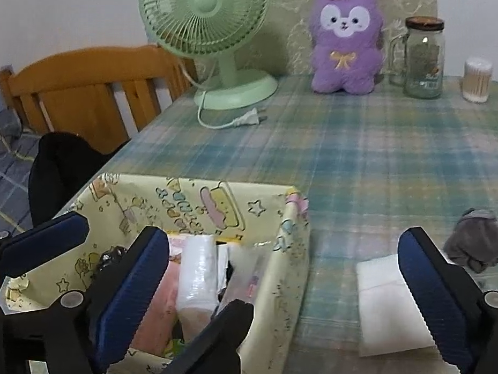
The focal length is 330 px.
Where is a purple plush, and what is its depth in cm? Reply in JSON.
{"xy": [346, 26], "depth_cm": 56.5}
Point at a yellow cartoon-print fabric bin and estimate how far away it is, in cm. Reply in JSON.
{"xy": [119, 205], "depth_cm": 29.5}
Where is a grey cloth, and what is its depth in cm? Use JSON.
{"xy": [477, 243], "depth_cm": 24.4}
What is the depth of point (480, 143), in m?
0.422
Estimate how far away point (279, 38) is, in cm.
69.8
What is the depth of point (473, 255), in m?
0.243
